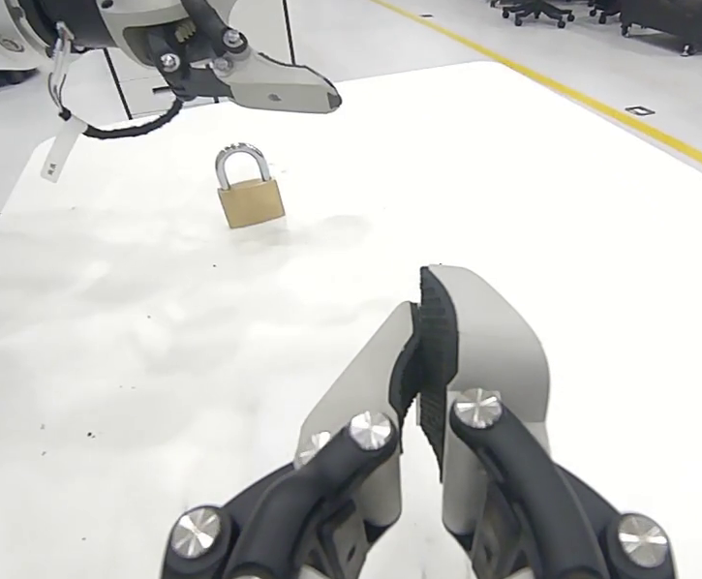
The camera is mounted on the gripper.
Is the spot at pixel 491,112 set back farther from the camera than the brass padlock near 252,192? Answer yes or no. Yes
